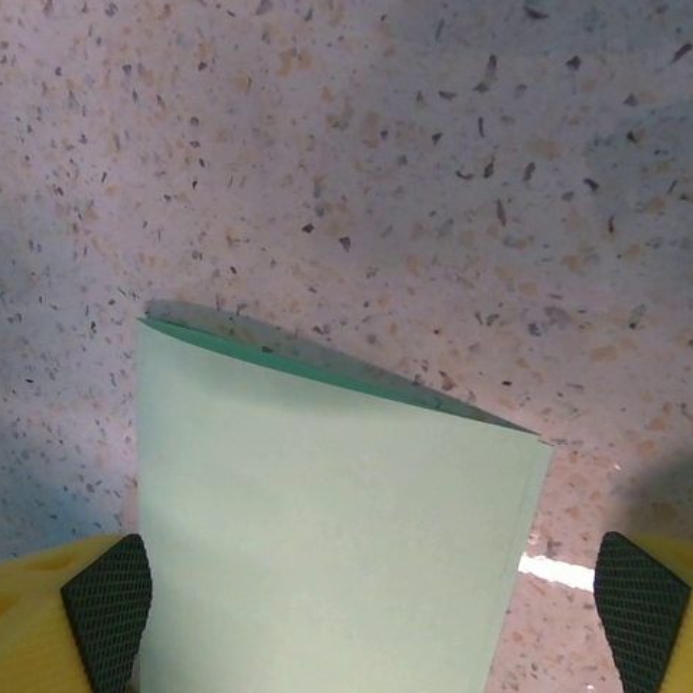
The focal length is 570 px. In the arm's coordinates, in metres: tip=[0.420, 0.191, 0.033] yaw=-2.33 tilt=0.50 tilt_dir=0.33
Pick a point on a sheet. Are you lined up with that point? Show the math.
Sheet: at (334, 536)
Where the gripper would land: (421, 501)
Offset right in the picture ≈ -0.020 m
Offset up in the picture ≈ -0.014 m
Picture right, in the arm's axes = (cos(yaw), sin(yaw)) = (cos(-2.33), sin(-2.33)) = (-0.688, -0.725)
Picture up, in the arm's axes = (-sin(yaw), cos(yaw)) = (0.725, -0.688)
Move = offset right · picture right + offset up · picture up = -0.020 · (-0.688, -0.725) + (-0.014) · (0.725, -0.688) = (0.004, 0.024) m
Goal = tip + move = (0.420, 0.191) + (0.004, 0.024) = (0.424, 0.215) m
Distance to move = √(0.004² + 0.024²) = 0.024 m
Lined up (within 0.02 m)? 0.024 ≥ 0.02, so no
